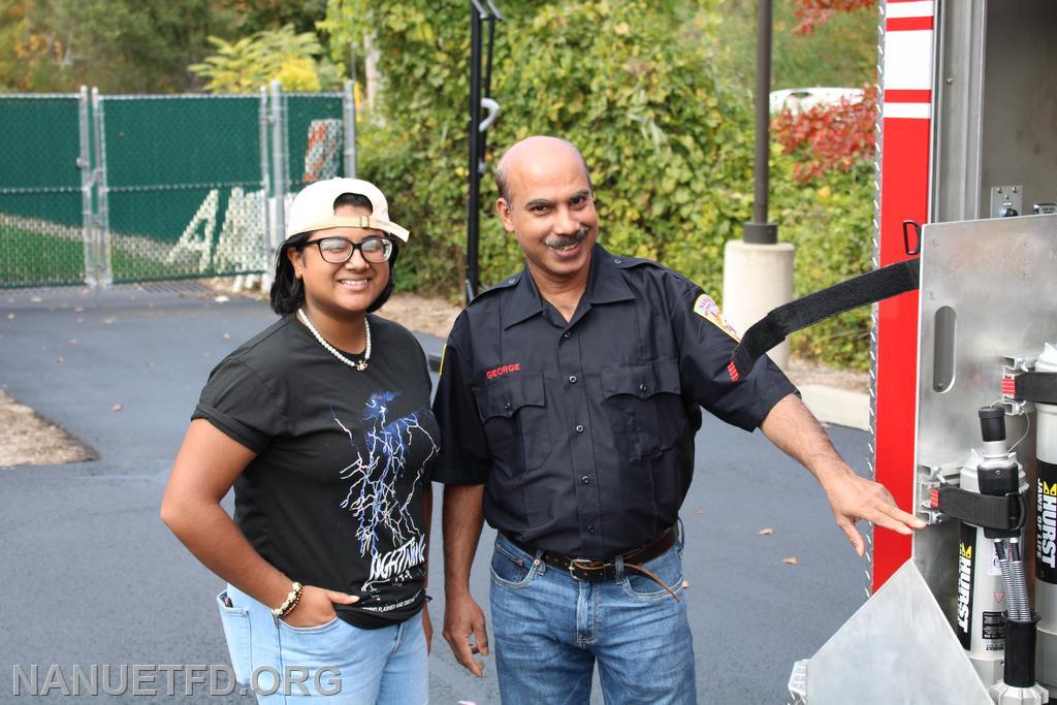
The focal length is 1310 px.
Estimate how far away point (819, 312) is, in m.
2.469
